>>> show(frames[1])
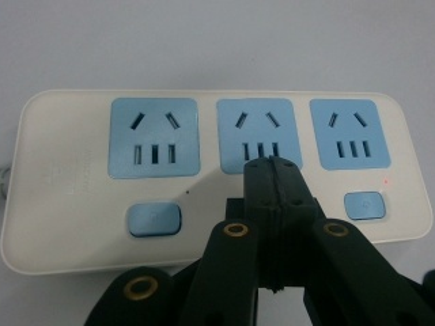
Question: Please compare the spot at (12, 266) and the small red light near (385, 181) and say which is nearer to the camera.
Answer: the spot at (12, 266)

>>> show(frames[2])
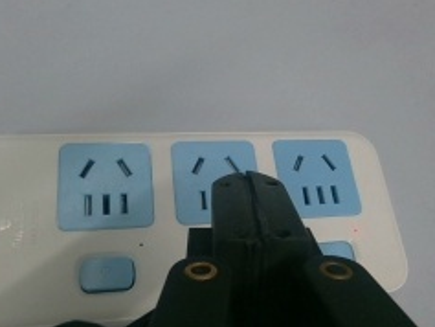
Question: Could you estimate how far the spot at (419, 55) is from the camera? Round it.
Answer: 25cm

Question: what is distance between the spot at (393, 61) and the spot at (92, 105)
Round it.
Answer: 18cm

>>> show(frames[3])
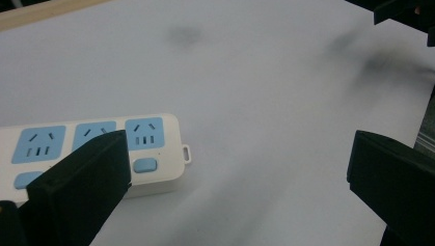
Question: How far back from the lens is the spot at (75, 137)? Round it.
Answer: 20cm

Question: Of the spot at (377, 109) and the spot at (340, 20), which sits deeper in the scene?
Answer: the spot at (340, 20)

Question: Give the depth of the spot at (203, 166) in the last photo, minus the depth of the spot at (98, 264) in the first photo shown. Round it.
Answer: 13cm

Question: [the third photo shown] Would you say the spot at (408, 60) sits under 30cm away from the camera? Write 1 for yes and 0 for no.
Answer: 0

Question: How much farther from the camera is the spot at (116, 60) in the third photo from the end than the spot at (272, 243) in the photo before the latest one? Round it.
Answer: 9cm

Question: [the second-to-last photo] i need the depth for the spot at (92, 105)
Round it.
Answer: 19cm

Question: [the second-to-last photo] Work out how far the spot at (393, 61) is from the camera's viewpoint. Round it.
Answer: 24cm

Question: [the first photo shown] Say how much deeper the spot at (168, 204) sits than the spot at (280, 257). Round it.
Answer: 3cm

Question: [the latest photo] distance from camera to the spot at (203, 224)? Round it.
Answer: 20cm

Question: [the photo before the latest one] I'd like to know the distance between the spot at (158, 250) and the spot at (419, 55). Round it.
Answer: 21cm

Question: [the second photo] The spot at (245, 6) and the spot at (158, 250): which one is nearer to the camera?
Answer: the spot at (158, 250)

